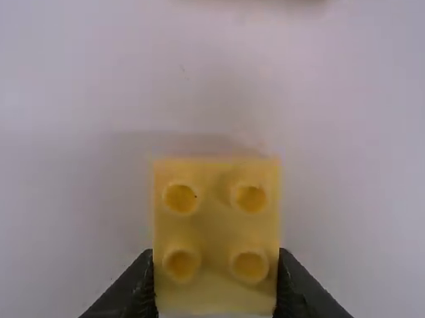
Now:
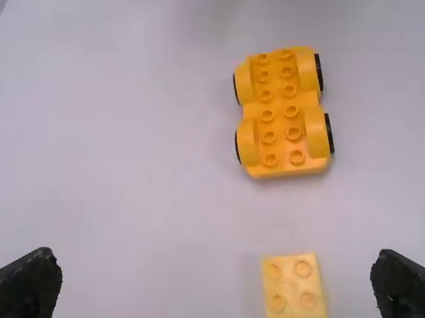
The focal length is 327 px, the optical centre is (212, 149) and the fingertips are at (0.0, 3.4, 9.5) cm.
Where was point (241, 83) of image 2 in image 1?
out of view
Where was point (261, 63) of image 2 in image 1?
out of view
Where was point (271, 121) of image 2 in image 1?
out of view
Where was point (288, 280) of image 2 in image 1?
[211, 216]
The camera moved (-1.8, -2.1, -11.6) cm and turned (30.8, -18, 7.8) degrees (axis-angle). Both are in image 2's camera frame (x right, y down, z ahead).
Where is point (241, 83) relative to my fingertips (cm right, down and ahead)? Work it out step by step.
Same point in image 1: out of view, so can't triangulate
Depth: about 22.8 cm
Right of the camera = (x - centre x) * depth / focal length = (241 - 212) * 22.8 / 327 = 2.0 cm
Down from the camera = (y - centre y) * depth / focal length = (83 - 149) * 22.8 / 327 = -4.6 cm
From the fingertips = (right, down, depth) - fingertips = (2.0, -4.6, 22.8) - (0.0, 3.4, 9.5) = (2.0, -8.0, 13.3) cm
Would the fingertips close on that exact spot? no
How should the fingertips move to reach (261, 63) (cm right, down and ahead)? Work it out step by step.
Same point in image 1: out of view, so can't triangulate
Depth: about 23.6 cm
Right of the camera = (x - centre x) * depth / focal length = (261 - 212) * 23.6 / 327 = 3.5 cm
Down from the camera = (y - centre y) * depth / focal length = (63 - 149) * 23.6 / 327 = -6.2 cm
From the fingertips = (right, down, depth) - fingertips = (3.5, -6.2, 23.6) - (0.0, 3.4, 9.5) = (3.5, -9.6, 14.1) cm
Would the fingertips close on that exact spot? no
